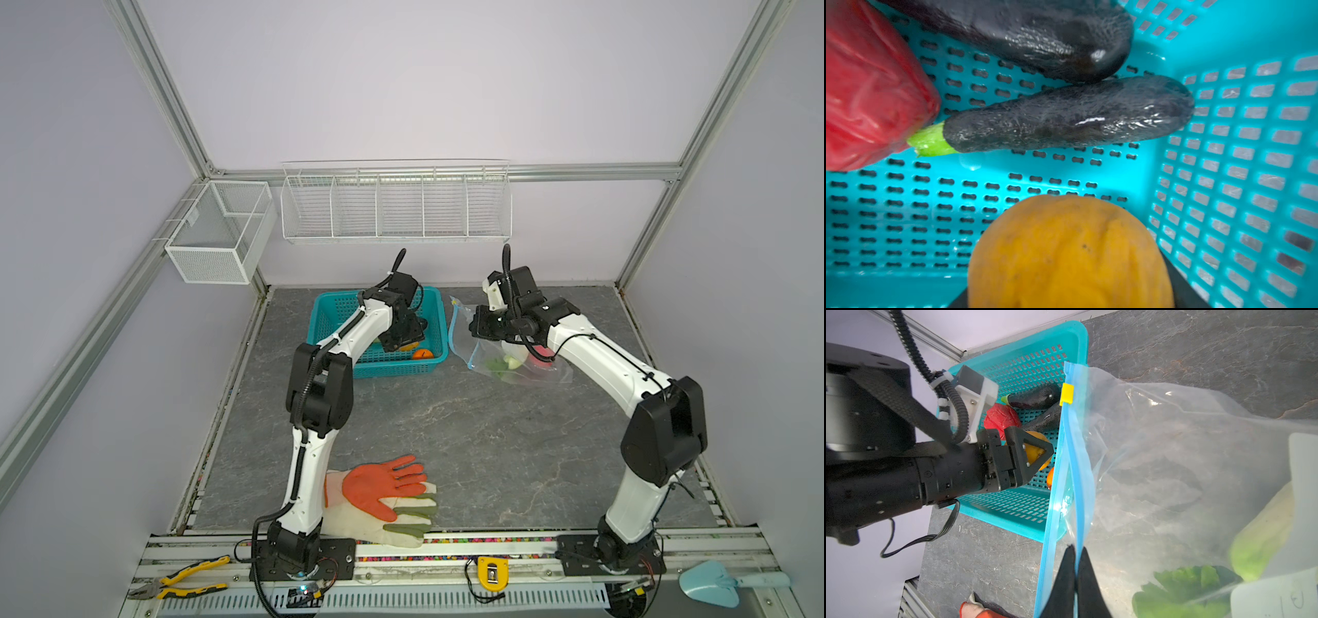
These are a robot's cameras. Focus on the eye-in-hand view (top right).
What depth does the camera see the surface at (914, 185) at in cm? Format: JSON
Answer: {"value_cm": 11.9}
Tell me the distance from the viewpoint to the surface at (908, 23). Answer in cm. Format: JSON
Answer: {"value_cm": 10.4}
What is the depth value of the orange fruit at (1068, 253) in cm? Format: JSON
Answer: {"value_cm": 5.6}
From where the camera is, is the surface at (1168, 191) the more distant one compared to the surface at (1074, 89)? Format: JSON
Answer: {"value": true}
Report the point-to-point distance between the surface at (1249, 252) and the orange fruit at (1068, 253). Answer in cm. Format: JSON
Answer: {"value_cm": 10.1}
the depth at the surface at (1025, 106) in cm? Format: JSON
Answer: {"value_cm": 10.0}
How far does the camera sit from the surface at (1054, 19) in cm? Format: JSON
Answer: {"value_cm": 8.3}
